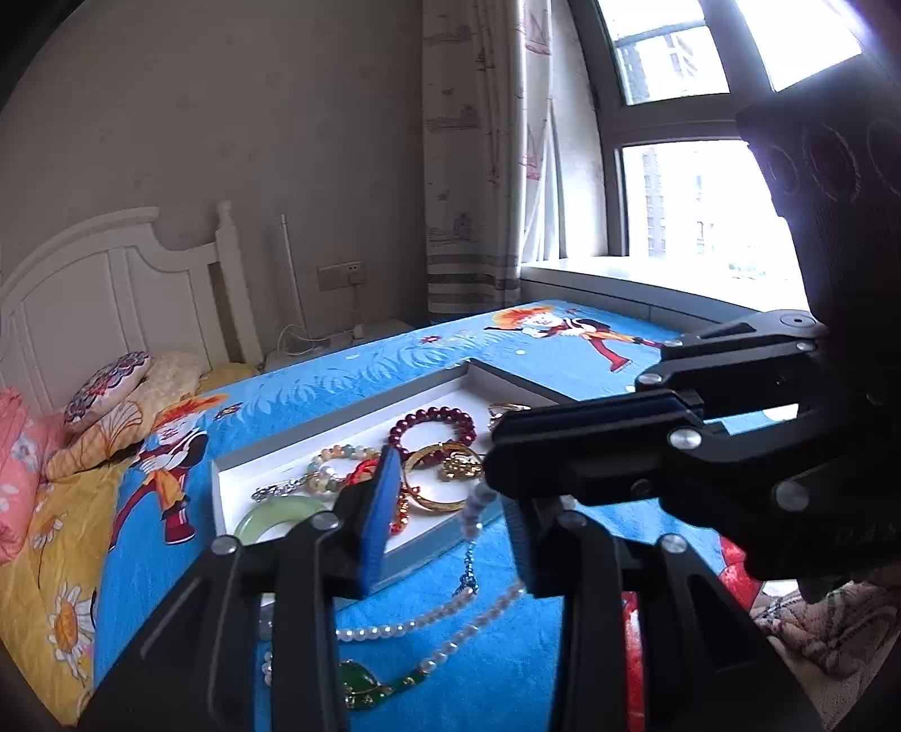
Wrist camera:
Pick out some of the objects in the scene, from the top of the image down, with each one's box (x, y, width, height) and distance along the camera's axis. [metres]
white curtain: [422, 0, 137, 321]; 0.897 m
gray jewelry box: [211, 359, 363, 280]; 0.390 m
dark red bead bracelet: [388, 407, 88, 59]; 0.303 m
gold bangle: [404, 442, 75, 70]; 0.242 m
multicolored bead bracelet: [251, 444, 129, 58]; 0.253 m
red cord bracelet: [346, 458, 63, 77]; 0.246 m
light green jade bangle: [234, 496, 93, 50]; 0.210 m

